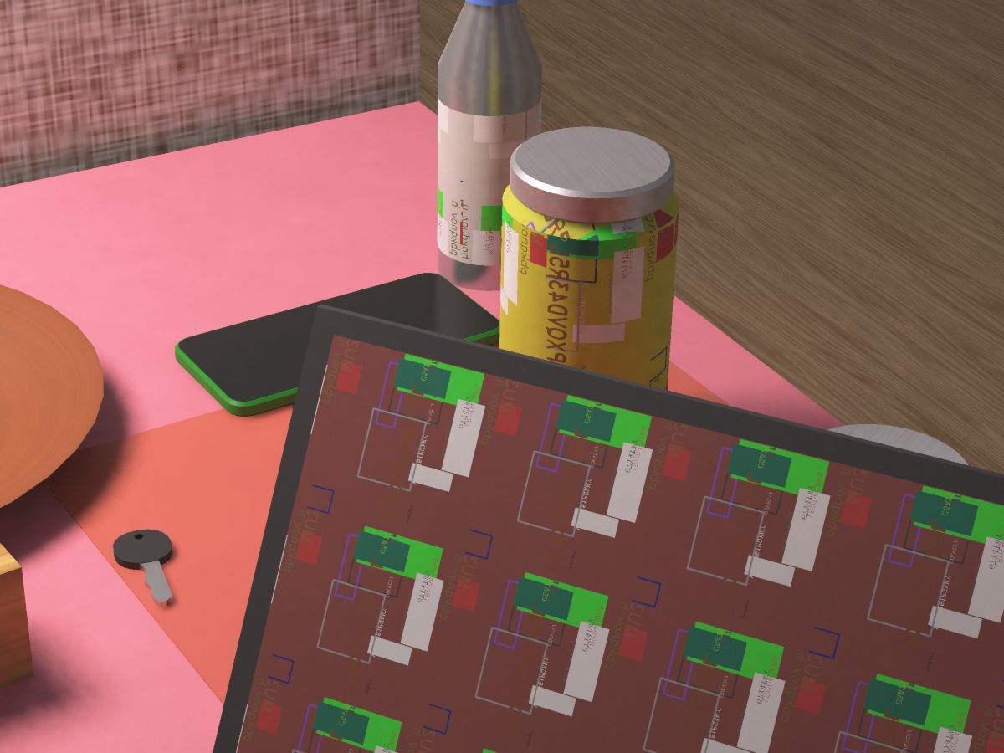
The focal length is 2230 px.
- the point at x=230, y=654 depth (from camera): 89.4 cm.
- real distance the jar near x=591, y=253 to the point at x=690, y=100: 211.8 cm.
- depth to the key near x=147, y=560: 94.3 cm.
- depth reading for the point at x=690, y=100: 302.0 cm.
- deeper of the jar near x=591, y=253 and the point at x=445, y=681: The jar near x=591, y=253.
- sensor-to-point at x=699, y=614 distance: 71.6 cm.
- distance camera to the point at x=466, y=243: 115.4 cm.
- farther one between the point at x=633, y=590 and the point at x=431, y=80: The point at x=431, y=80.
